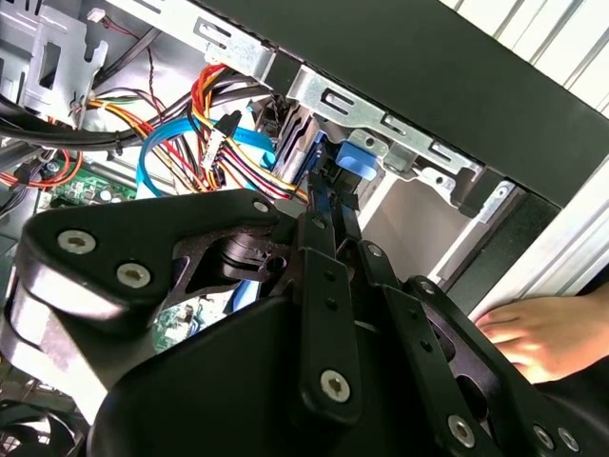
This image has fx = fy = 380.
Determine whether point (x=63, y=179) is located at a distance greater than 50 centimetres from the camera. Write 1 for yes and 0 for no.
0
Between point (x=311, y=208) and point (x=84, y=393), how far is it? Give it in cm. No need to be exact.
Around 9 centimetres
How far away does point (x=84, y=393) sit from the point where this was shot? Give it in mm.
Around 66 millimetres
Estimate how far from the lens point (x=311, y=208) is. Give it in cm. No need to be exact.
Around 14 centimetres
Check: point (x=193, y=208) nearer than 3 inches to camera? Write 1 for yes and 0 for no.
0
